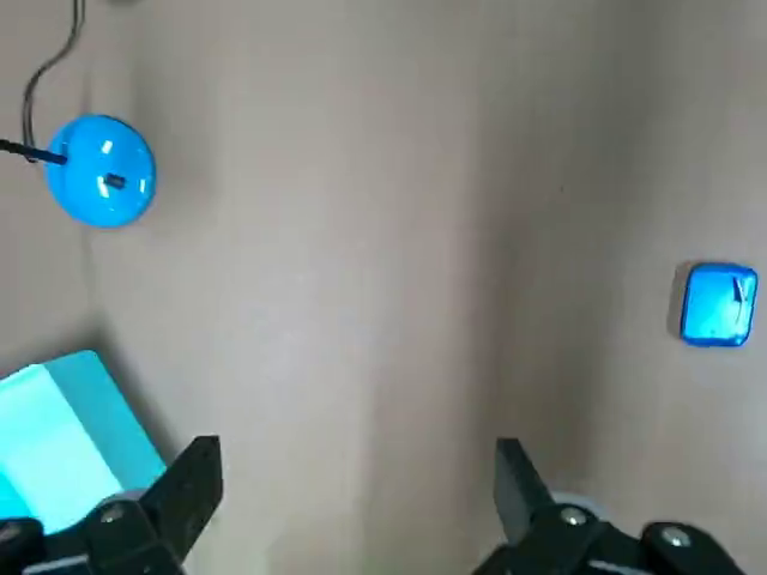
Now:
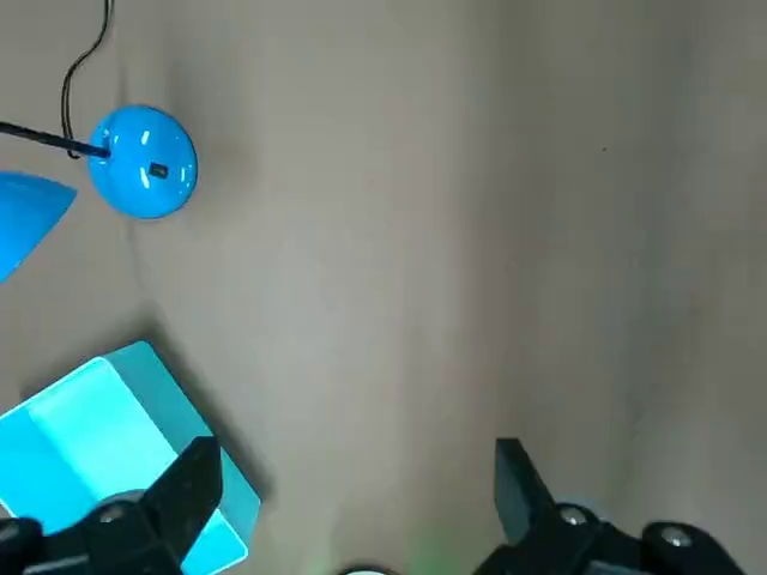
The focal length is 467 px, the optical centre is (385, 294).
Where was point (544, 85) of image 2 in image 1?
[503, 124]
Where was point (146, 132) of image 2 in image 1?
[108, 141]
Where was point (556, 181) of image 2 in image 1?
[511, 218]
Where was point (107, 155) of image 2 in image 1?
[65, 161]
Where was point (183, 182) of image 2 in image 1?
[142, 193]
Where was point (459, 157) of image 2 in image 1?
[417, 188]
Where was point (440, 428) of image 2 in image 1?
[385, 456]
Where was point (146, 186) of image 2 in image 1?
[104, 195]
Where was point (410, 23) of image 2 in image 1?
[375, 55]
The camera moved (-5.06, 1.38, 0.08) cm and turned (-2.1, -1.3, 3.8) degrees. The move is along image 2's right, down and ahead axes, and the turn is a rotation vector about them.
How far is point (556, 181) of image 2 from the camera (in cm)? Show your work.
Same point in image 1: (511, 218)
Lens distortion: small
Without the rotation = (511, 218) rotated by (2.1, 1.3, -3.8) degrees = (517, 191)
Parallax in x = 517 − 556 = -39 px
Pixels from centre = 517 − 385 = 132 px
Depth = (focal length × move right − pixels from centre × move ahead) ÷ parallax = (467 × (-5.06) − 132 × 0.08) ÷ (-39) = (-2363.02 − 10.56) ÷ (-39) = -2373.58 ÷ (-39) = 60.9 cm
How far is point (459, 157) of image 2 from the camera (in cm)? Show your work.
Same point in image 1: (417, 188)
Lens distortion: small
Without the rotation = (417, 188) rotated by (2.1, 1.3, -3.8) degrees = (420, 167)
Parallax in x = 420 − 459 = -39 px
Pixels from centre = 420 − 385 = 35 px
Depth = (focal length × move right − pixels from centre × move ahead) ÷ parallax = (467 × (-5.06) − 35 × 0.08) ÷ (-39) = (-2363.02 − 2.8) ÷ (-39) = -2365.82 ÷ (-39) = 60.7 cm
